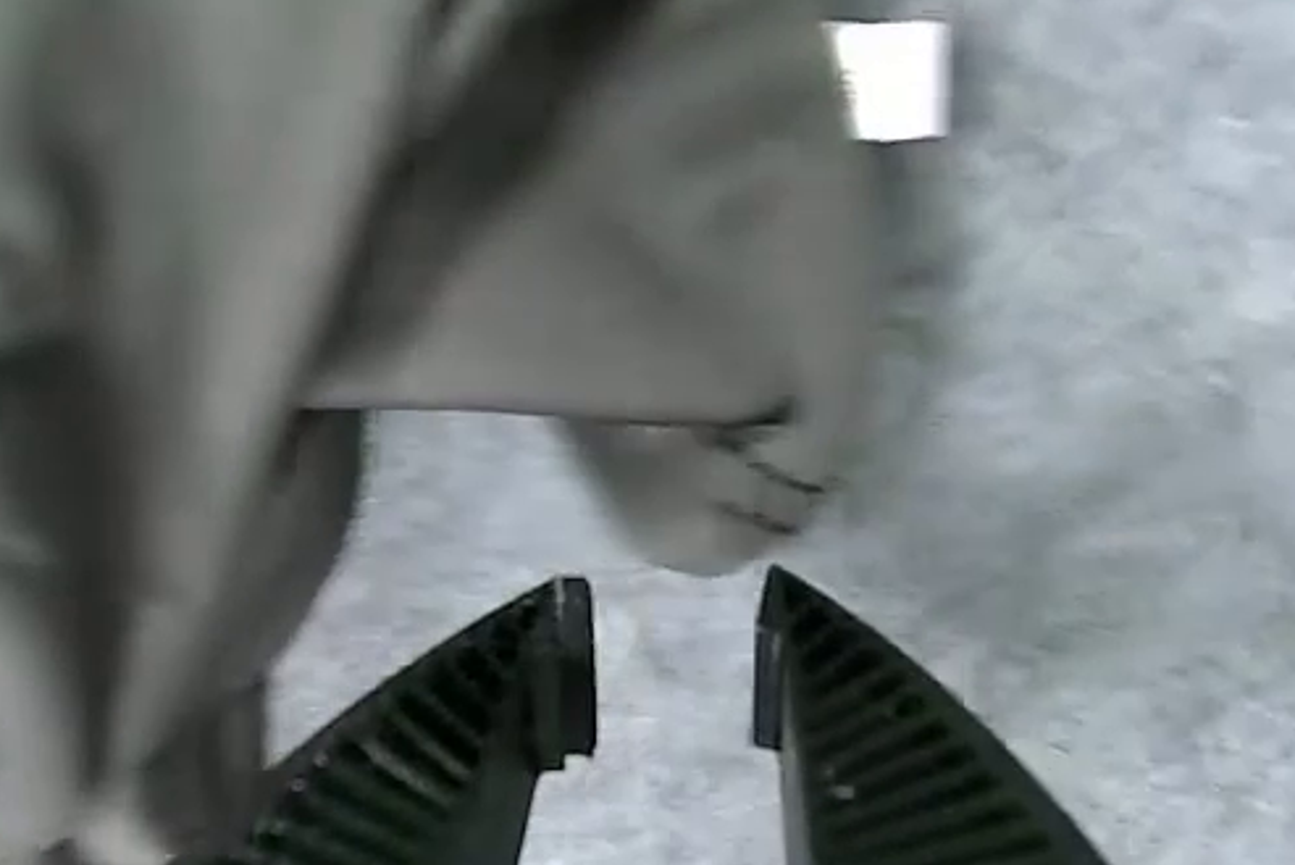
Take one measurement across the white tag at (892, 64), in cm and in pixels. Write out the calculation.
Actual size ≈ 1.7 cm
Edge pixels: (889, 16), (897, 142)
Size in the image = √((897 − 889)² + (142 − 16)²) = 126 px
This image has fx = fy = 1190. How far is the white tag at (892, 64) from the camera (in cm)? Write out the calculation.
Depth = focal length × actual size / size in the image = 1190 × 1.7 / 126 = 16.1 cm
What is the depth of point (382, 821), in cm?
9.3
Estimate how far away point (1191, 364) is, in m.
0.168
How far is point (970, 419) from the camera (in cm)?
17.1
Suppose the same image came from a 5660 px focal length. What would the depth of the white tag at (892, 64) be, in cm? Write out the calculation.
Depth = focal length × actual size / size in the image = 5660 × 1.7 / 126 = 76.4 cm
